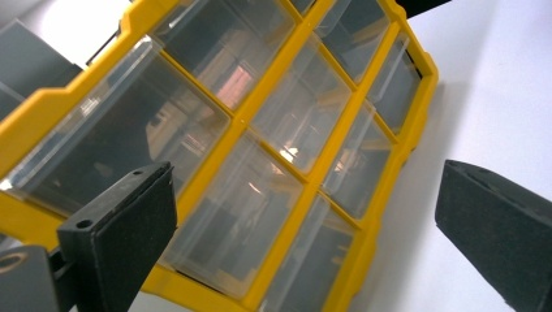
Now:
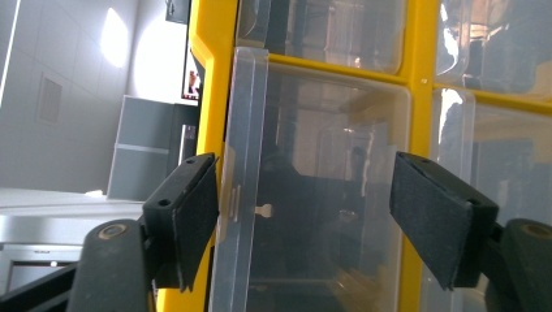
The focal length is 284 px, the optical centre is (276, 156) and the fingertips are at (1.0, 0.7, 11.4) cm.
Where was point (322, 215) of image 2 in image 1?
[126, 136]
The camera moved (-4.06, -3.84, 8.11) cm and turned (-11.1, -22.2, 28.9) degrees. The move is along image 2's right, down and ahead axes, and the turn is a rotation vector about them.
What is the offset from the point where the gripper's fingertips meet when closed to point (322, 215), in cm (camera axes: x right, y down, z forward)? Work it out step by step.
In image 1: (126, 136)
Lens distortion: small
Corrected for the turn = (126, 136) rotated by (11.1, 22.2, -28.9) degrees = (238, 129)
Disparity in y = 129 − 215 = -86 px
Pixels from centre = 129 − 156 = -27 px
Depth = (focal length × move down − pixels from centre × move ahead) / disparity = (284 × (-3.84) − (-27) × 8.11) / (-86) = (-1090.56 − (-218.97)) / (-86) = -871.59 / (-86) = 10.1 cm
Right of the camera = (x − centre x) × depth / focal length = (322 − 276) × 10.1 / 284 = 1.6 cm
Down from the camera = (y − centre y) × depth / focal length = (215 − 156) × 10.1 / 284 = 2.1 cm
Offset = (right, down, depth) − fingertips = (1.6, 2.1, 10.1) − (1.0, 0.7, 11.4) = (0.6, 1.4, -1.3) cm
Between the fingers? yes
